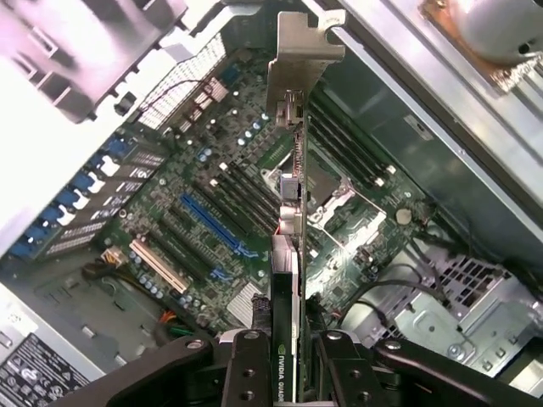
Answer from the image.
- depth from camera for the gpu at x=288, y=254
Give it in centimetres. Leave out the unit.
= 14.0
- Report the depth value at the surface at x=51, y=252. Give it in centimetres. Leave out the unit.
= 32.3
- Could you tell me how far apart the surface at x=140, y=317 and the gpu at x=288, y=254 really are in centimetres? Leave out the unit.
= 29.4
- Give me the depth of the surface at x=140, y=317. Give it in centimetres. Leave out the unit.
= 36.9
